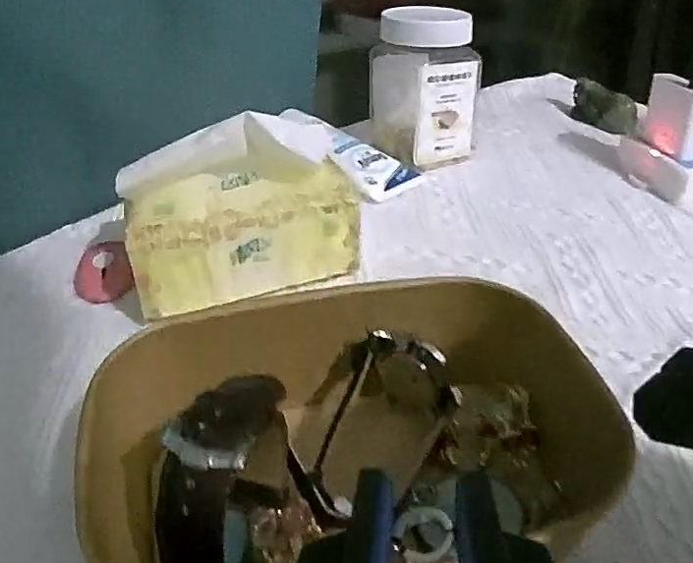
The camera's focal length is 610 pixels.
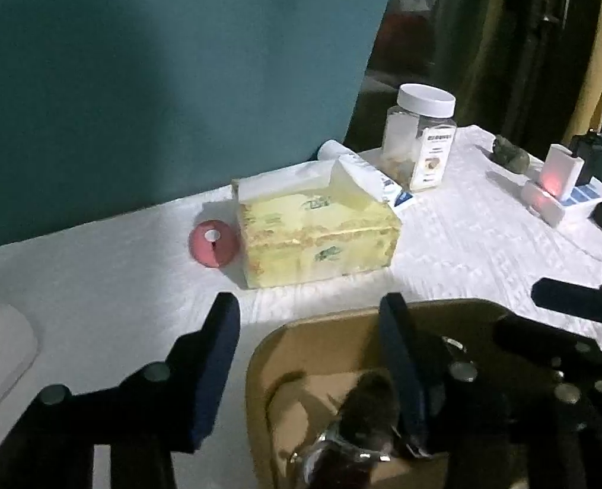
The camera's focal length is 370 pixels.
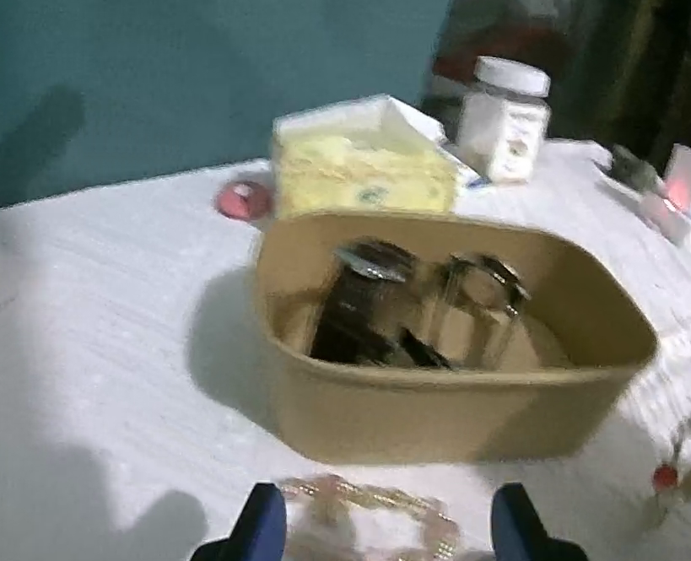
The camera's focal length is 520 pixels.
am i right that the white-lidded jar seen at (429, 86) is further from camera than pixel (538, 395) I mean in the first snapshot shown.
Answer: Yep
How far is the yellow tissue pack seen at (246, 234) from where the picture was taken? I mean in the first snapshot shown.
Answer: 29.0 cm
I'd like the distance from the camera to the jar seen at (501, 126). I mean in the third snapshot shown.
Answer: 43.5 cm
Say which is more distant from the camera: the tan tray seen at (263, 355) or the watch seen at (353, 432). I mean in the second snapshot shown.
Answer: The tan tray
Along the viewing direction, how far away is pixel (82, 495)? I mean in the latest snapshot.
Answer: 16.3 cm
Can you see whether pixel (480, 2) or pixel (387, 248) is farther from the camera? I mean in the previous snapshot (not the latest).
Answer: Pixel (480, 2)
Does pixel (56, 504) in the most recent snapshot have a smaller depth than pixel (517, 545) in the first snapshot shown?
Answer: Nope
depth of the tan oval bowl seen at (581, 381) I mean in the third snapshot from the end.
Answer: 19.4 cm
